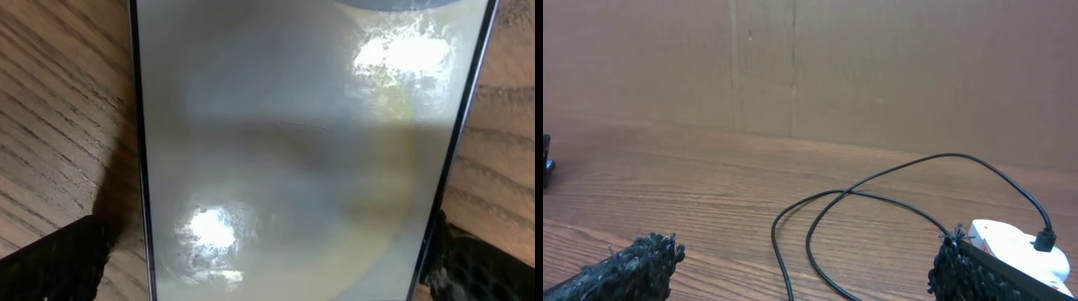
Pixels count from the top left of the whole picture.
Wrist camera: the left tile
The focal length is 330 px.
- Need to align with the phone @ (309, 106): what's my horizontal and vertical correction?
[a] right 1.1 cm, up 3.9 cm
[b] right 1.1 cm, down 3.9 cm
- a
